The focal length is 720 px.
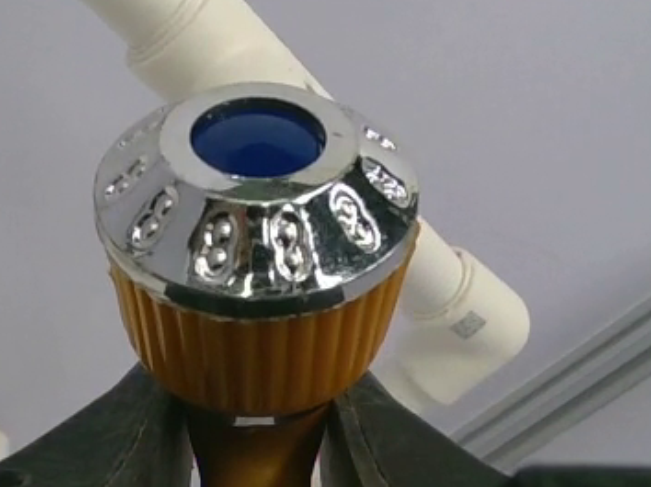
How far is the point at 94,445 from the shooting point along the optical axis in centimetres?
8.5

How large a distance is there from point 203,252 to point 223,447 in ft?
0.121

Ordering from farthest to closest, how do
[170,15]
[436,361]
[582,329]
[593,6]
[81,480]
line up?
1. [582,329]
2. [593,6]
3. [436,361]
4. [170,15]
5. [81,480]

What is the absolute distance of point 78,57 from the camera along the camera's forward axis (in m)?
0.434

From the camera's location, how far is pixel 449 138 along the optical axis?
46.7cm

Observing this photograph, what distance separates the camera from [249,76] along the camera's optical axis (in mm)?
180

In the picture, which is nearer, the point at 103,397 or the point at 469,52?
the point at 103,397

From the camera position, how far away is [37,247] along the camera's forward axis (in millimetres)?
478

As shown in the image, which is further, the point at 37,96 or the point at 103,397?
the point at 37,96

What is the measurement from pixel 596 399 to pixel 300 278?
19.21 inches

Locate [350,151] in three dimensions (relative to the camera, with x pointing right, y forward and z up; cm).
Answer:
(0.3, 8.9, 1.1)

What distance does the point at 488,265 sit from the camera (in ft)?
1.652

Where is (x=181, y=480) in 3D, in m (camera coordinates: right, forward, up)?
(-0.022, 0.107, -0.036)

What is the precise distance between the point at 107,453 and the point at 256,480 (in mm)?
29

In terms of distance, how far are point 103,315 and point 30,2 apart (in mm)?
212

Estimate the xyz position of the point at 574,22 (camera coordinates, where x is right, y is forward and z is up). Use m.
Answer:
(0.148, 0.443, 0.131)

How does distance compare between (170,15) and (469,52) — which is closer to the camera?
(170,15)

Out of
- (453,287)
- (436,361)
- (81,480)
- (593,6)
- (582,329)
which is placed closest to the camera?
(81,480)

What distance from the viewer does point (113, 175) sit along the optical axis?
0.087 metres

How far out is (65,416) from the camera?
53.0 cm

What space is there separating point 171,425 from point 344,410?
2.5 cm

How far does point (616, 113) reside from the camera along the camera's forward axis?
46.7cm

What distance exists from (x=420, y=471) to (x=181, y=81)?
124 millimetres
